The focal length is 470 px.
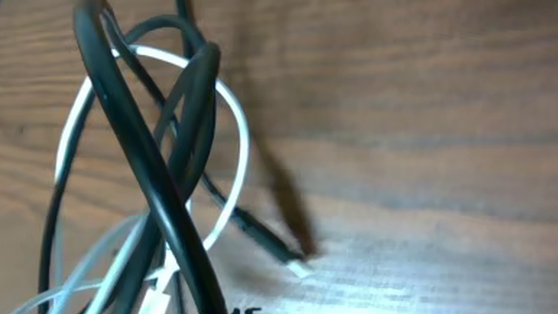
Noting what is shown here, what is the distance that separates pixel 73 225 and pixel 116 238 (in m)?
0.037

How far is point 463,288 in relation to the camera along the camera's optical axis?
201 millimetres

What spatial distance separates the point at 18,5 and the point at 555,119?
0.286m

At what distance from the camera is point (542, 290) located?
0.628 ft

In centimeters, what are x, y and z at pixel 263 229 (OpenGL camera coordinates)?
(-0.8, -3.5, -22.9)

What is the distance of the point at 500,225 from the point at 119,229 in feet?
0.603

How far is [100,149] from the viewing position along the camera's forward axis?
263 millimetres

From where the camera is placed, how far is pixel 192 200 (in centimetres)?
24.3

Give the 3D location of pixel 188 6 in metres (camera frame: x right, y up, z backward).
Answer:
(-0.045, 0.074, -0.234)

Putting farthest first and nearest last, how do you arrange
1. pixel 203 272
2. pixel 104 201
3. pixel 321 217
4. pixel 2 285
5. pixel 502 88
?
pixel 2 285 → pixel 104 201 → pixel 321 217 → pixel 502 88 → pixel 203 272

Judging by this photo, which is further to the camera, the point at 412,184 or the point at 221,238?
the point at 221,238

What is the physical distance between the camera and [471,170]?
0.197 meters

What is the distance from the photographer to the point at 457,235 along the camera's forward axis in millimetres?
200

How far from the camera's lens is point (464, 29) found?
0.194 m

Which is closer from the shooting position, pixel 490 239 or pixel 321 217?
pixel 490 239

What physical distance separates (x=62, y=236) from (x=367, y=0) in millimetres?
221

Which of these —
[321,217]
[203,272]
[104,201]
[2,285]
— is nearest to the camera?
[203,272]

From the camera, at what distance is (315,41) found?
214 mm

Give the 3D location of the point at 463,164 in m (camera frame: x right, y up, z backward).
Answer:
(0.071, -0.003, -0.198)

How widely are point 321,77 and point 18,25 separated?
19.7cm

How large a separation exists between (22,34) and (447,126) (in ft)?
0.809

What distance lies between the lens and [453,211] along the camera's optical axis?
20.0cm

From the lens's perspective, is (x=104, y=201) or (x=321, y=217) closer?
(x=321, y=217)
